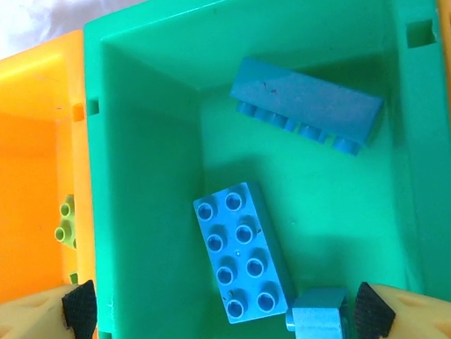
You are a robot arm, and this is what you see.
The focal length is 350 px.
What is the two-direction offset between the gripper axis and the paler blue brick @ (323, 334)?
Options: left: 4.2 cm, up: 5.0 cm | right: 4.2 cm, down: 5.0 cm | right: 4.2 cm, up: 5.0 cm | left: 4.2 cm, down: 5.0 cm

right: 4.2 cm, down: 5.0 cm

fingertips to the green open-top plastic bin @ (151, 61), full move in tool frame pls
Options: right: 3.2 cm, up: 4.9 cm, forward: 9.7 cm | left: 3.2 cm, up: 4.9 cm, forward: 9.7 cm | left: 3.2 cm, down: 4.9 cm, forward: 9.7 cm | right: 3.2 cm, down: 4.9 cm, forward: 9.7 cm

left: 3.2 cm, up: 4.9 cm, forward: 9.7 cm

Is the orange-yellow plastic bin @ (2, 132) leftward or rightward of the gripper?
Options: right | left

left

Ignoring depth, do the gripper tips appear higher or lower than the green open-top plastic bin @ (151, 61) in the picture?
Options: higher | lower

lower

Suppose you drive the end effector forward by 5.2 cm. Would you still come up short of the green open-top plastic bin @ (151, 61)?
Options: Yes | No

Yes

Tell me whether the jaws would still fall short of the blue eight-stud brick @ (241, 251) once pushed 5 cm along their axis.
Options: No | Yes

Yes

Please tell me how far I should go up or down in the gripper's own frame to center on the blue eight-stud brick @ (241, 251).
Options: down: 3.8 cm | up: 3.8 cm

down: 3.8 cm

